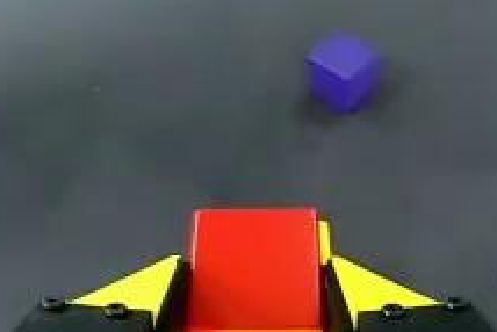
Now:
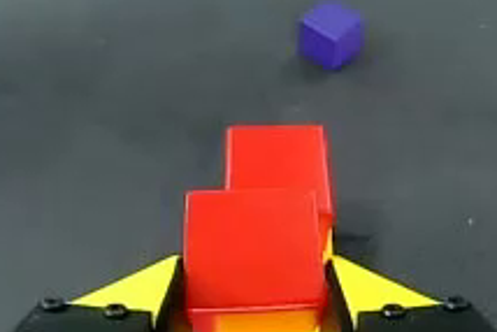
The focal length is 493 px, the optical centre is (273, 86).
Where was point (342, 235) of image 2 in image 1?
hidden
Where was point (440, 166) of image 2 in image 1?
[470, 202]
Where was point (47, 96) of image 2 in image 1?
[48, 141]
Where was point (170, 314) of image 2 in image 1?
on the gripper
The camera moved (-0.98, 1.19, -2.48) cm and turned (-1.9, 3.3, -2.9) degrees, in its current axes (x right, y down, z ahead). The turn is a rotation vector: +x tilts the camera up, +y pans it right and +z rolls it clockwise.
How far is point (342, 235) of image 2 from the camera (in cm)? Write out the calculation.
Match in image 1: hidden, so can't triangulate
Estimated depth ≈ 24.7 cm
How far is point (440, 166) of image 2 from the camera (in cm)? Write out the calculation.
Match in image 1: (470, 202)
Lens distortion: too large to triangulate
Estimated depth ≈ 27.4 cm
